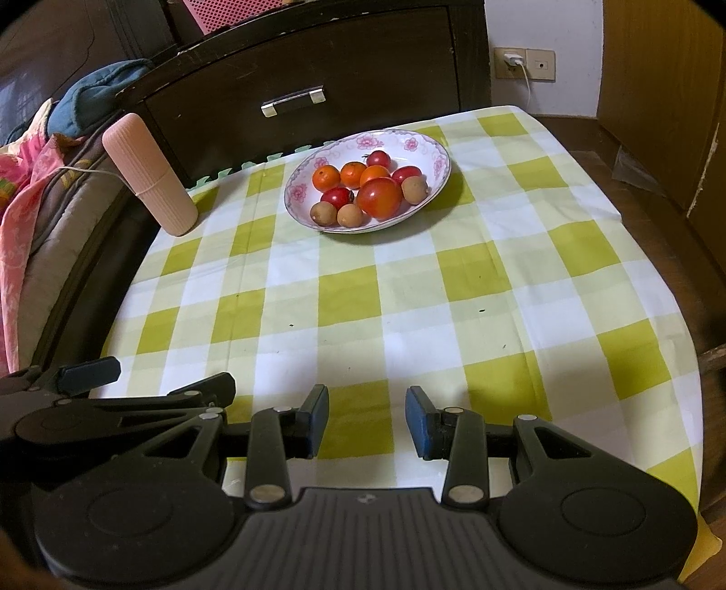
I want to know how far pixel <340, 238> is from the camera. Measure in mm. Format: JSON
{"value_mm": 334}
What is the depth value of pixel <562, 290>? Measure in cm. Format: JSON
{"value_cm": 24.3}
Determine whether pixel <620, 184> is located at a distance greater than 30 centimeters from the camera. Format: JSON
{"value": true}
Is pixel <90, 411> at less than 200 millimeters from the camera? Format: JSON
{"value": true}
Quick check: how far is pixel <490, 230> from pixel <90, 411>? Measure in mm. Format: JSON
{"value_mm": 322}
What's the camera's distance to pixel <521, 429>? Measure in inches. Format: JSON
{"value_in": 3.2}
